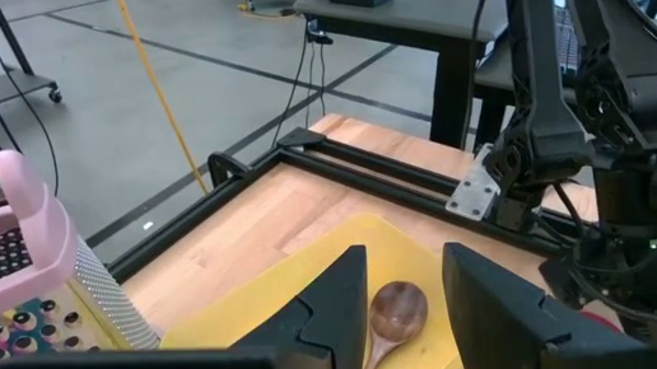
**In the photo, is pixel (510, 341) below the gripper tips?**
Yes

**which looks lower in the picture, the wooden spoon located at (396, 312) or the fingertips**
The wooden spoon located at (396, 312)

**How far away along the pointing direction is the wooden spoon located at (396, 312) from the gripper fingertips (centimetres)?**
25.4

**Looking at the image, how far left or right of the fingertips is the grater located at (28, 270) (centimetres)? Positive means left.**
19.6

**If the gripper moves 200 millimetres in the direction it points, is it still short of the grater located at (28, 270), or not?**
No

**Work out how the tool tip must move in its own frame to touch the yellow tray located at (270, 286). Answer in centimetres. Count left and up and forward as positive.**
[10.4, -18.3, 26.1]

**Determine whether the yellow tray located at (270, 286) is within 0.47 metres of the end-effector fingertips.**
Yes

